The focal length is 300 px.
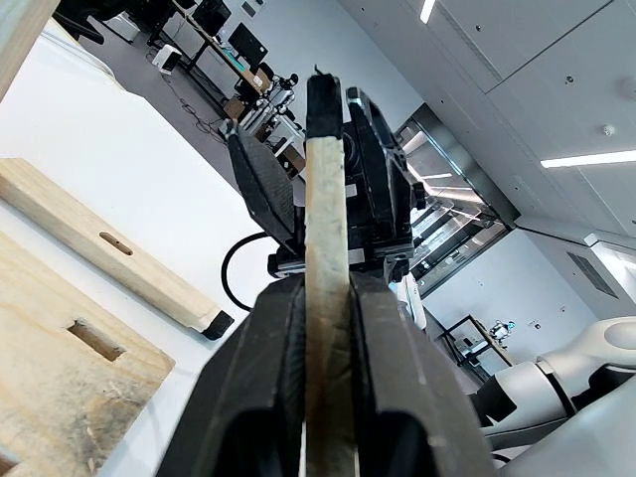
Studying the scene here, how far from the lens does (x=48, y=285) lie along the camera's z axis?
204 mm

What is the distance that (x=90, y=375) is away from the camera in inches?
7.16

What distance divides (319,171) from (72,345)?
0.196m

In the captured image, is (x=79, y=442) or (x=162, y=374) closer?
(x=79, y=442)

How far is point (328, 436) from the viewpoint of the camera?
0.074 m

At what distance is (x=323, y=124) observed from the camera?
0.333 ft

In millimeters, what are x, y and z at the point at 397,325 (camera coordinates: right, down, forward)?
(16, 14, 66)

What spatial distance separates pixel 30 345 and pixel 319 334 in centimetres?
19.1

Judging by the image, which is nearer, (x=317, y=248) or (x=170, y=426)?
(x=317, y=248)

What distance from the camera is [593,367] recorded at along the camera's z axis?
270 mm

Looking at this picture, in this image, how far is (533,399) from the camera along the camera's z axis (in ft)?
0.914

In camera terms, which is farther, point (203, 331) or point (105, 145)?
point (105, 145)

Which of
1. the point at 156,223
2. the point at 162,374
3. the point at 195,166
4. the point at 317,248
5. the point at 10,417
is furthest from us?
the point at 195,166

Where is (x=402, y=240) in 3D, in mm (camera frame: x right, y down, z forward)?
(42, -10, 158)

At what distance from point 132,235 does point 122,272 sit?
80 mm

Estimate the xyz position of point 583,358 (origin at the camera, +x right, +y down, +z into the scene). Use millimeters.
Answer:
(242, 91, 279)

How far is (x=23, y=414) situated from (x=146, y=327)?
4.87 inches

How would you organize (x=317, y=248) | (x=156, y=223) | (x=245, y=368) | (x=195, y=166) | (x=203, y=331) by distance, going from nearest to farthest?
(x=245, y=368)
(x=317, y=248)
(x=203, y=331)
(x=156, y=223)
(x=195, y=166)

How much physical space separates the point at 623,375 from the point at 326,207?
316 mm

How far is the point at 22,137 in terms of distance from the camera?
31.0cm

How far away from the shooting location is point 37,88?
1.275 feet

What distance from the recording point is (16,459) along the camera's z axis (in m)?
0.133

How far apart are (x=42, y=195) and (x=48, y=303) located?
0.119 meters
